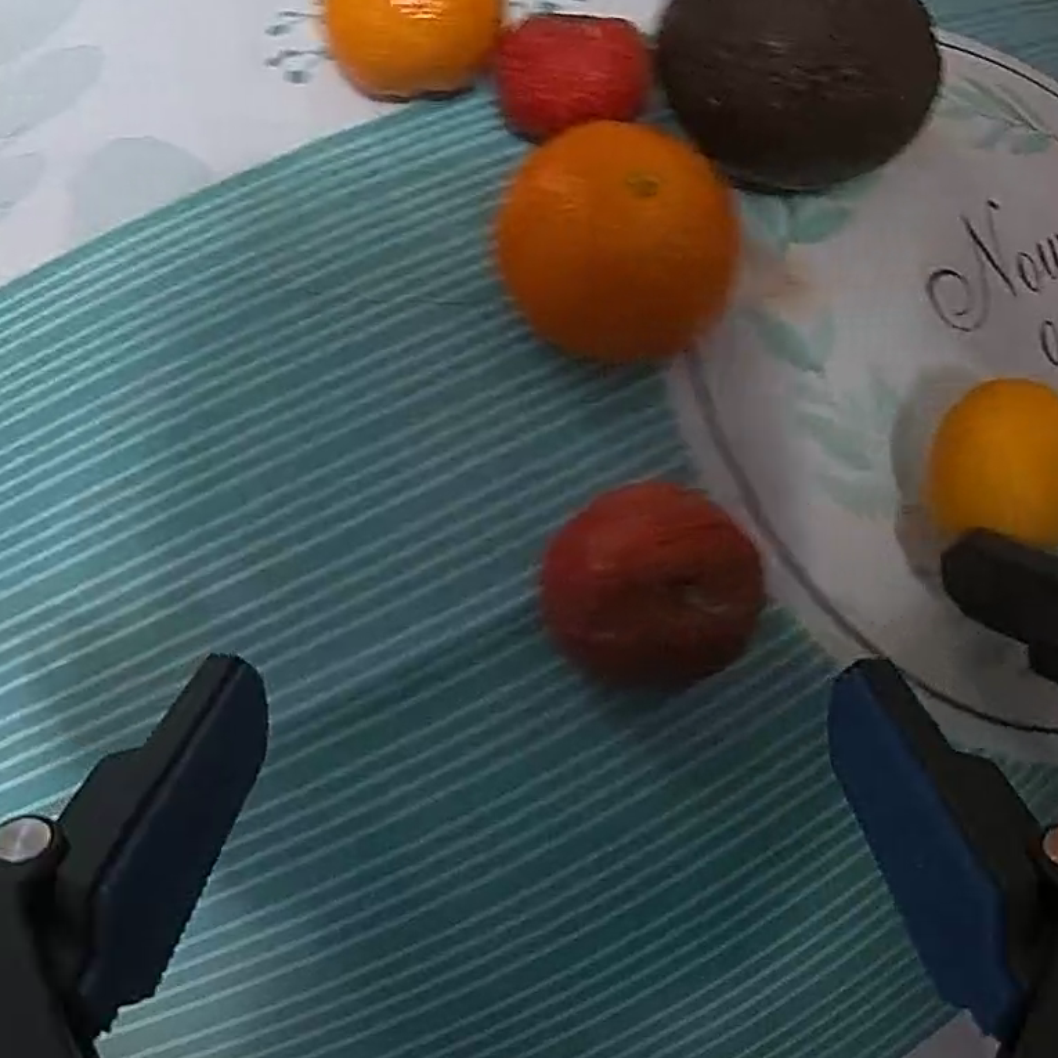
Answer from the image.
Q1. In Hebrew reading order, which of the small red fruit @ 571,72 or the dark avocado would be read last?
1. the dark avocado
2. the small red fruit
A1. 2.

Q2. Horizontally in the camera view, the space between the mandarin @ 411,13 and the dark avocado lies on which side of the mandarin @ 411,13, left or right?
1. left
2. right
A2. 2.

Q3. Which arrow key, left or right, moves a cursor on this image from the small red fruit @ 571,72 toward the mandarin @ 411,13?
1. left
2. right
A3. 1.

